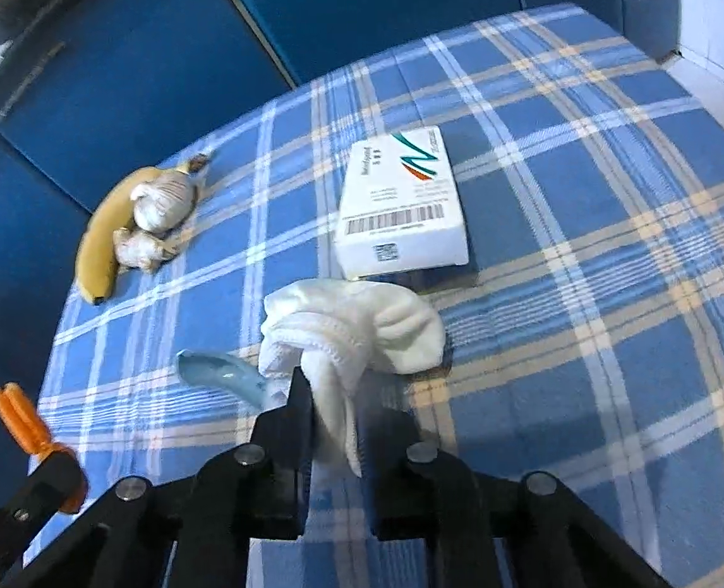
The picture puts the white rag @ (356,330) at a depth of 12.5 cm.
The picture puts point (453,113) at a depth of 21.5 cm.
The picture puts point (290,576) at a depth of 12.6 cm.
